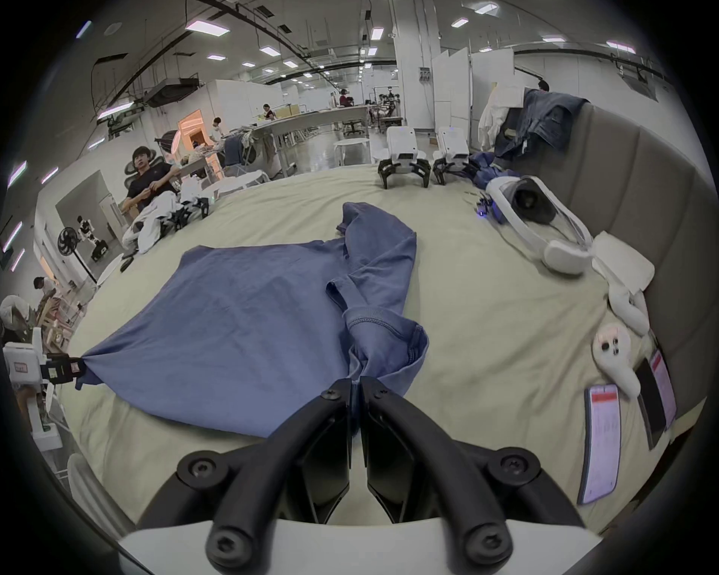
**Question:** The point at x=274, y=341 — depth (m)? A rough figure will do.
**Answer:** 0.25 m

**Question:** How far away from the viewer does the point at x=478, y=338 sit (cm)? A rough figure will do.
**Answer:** 24 cm

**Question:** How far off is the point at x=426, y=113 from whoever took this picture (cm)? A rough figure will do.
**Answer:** 398 cm

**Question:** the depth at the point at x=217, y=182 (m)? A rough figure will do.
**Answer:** 1.29 m

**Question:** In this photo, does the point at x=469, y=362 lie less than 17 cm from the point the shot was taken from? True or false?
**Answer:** false

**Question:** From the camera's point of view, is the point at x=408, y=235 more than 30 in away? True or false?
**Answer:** false

